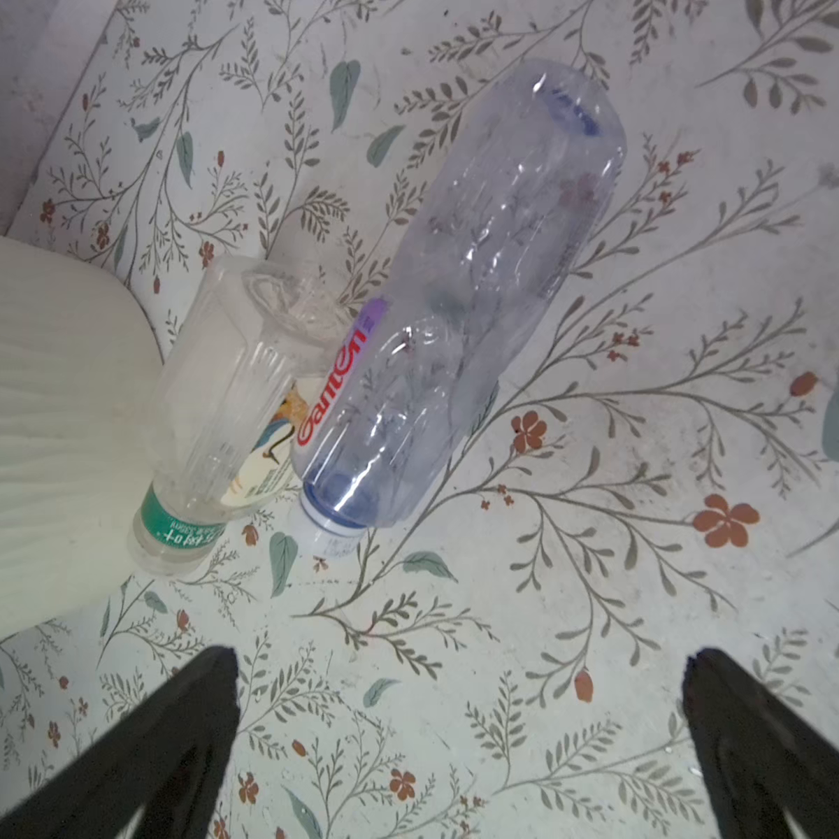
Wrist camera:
how far left or right do the fingers have to go to be in line with the green label
A: right: 5.4 inches B: left: 5.4 inches
B

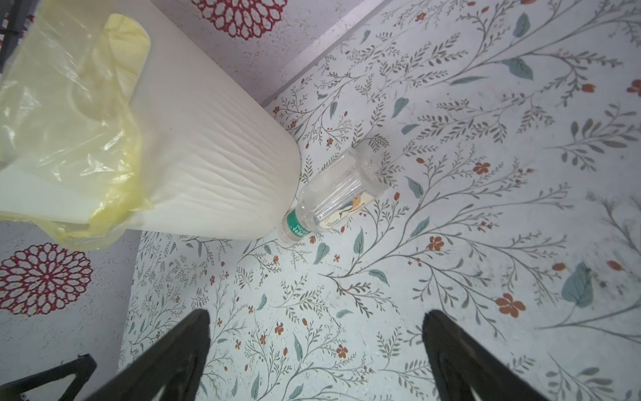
how far left or right do the fingers have to go to be in line with the green label
A: right: 1.1 inches B: left: 1.1 inches
B

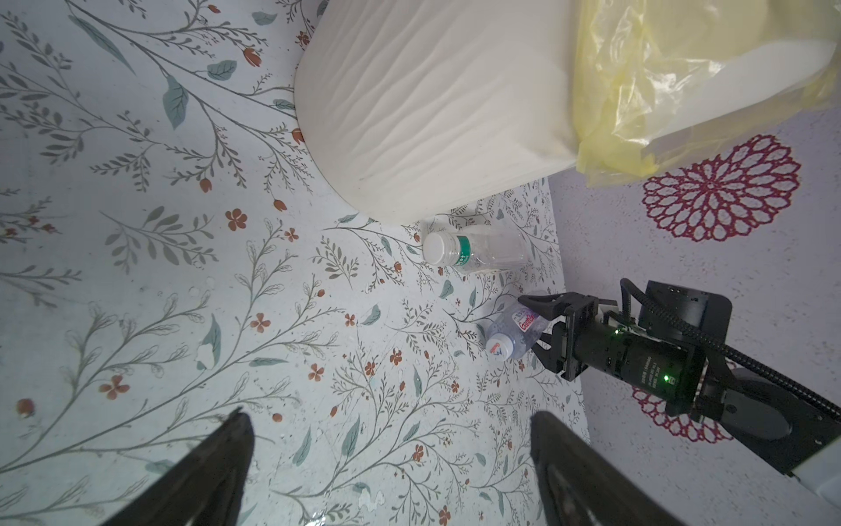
how far left or right do the fingers have to go to be in line with the green label
A: right: 3.5 inches B: left: 3.5 inches
A

